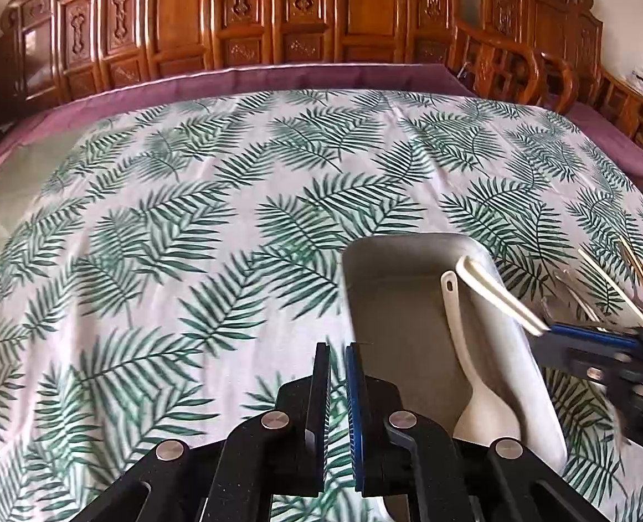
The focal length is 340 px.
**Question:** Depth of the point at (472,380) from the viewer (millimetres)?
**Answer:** It's 226 mm away.

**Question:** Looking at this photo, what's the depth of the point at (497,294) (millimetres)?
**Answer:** Maybe 164 mm.

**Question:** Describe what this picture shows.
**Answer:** Black robot grippers reach over a table with a leaf-patterned cloth, where a grey tray holds a pale spoon and other utensils lie to the right, with carved wooden furniture behind.

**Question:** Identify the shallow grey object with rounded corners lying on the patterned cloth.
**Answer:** It is a tray.

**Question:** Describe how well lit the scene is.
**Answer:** Bright and evenly lit.

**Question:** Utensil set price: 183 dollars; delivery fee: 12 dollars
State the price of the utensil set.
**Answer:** The utensil set costs 183 dollars.

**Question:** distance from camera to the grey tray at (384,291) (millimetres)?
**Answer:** About 284 mm.

